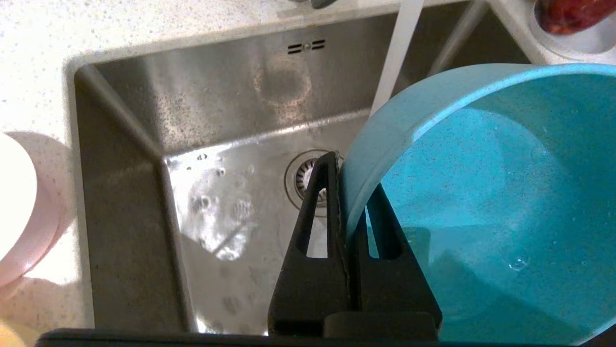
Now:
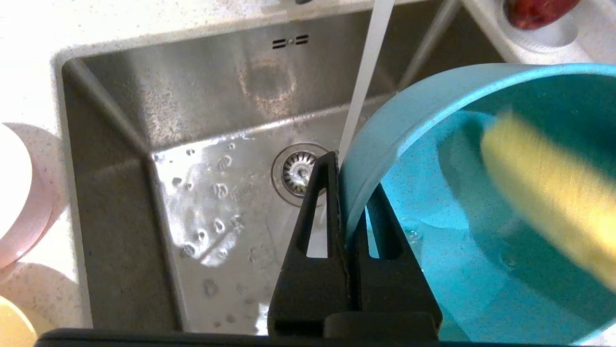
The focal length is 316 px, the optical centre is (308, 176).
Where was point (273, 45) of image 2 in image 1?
[289, 50]
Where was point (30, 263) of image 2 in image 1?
[35, 278]
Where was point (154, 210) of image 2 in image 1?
[165, 216]
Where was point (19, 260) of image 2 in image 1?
[24, 275]
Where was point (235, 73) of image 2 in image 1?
[248, 78]
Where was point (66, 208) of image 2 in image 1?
[73, 221]
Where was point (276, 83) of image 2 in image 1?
[291, 88]
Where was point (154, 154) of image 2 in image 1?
[166, 159]
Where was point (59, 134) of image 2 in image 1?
[69, 143]
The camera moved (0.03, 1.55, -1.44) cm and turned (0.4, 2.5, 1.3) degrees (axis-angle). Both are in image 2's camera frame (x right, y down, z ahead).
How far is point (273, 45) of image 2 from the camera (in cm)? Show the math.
In image 1: (289, 50)
Lens distortion: small
With the camera's turn undone = (289, 50) rotated by (-0.4, -2.5, -1.3) degrees = (272, 53)
Shift in y = 53 - 45 = 8 px, too small to triangulate
Depth by eye: about 39.8 cm
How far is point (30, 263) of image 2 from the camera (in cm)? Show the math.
In image 1: (35, 278)
Lens distortion: small
With the camera's turn undone = (35, 278) rotated by (-0.4, -2.5, -1.3) degrees = (12, 291)
Shift in y = 291 - 263 = 28 px
Pixels from centre = 291 - 176 = 115 px
Depth = (focal length * move down - pixels from centre * move ahead) / shift = (316 * 1.55 - 115 * (-1.44)) / 28 = (489.8 - (-165.6)) / 28 = 655.4 / 28 = 23.4 cm
